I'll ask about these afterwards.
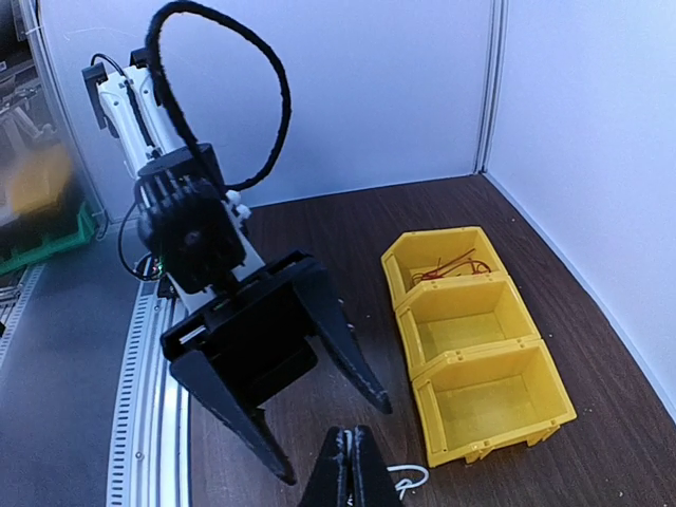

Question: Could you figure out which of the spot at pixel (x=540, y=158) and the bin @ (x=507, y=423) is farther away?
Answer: The spot at pixel (x=540, y=158), by depth.

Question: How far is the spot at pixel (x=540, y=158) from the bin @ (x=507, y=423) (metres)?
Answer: Straight line: 0.555 m.

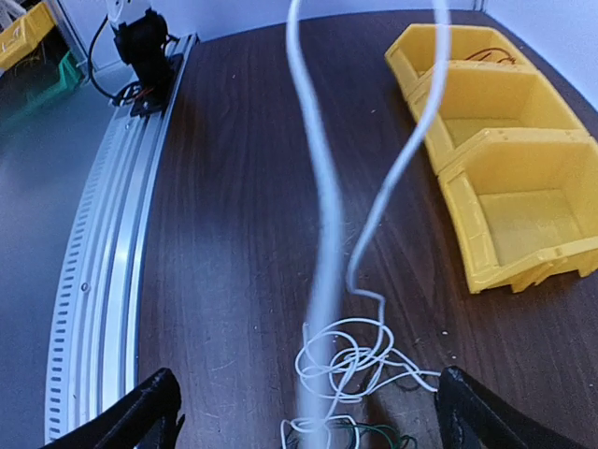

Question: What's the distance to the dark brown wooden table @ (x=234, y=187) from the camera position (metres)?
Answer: About 0.344 m from the camera.

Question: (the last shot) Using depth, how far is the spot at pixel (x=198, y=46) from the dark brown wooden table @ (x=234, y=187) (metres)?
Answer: It comes to 0.442 m.

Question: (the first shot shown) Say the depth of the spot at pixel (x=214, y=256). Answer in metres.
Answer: I'd say 0.152 m.

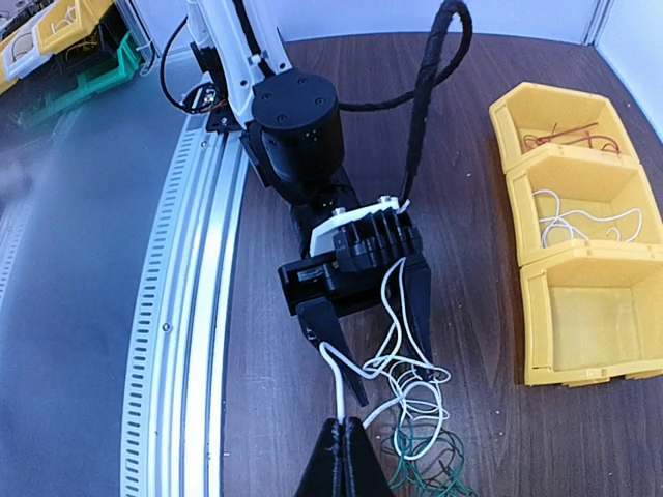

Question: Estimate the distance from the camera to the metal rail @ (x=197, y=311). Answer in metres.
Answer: The depth is 0.372 m.

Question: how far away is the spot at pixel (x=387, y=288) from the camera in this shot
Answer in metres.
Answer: Roughly 0.239 m.

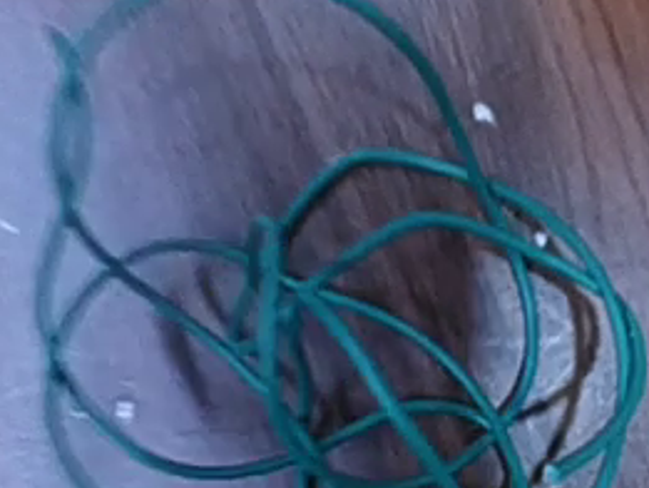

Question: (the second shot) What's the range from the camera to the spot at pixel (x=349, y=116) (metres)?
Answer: About 0.386 m.

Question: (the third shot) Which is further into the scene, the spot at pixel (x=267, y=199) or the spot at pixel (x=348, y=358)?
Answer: The spot at pixel (x=267, y=199) is further.

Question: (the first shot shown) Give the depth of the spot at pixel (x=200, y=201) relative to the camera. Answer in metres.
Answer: Looks like 0.130 m.

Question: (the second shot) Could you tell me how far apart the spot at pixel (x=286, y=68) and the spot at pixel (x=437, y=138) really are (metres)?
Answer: It's about 0.290 m.

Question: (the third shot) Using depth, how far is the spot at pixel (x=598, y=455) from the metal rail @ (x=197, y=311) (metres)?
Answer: roughly 0.471 m

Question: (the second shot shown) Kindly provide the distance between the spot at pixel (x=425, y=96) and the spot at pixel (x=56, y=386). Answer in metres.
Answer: About 0.519 m apart.

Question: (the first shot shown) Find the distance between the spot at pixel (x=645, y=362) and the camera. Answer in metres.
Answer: It's roughly 0.441 m from the lens.

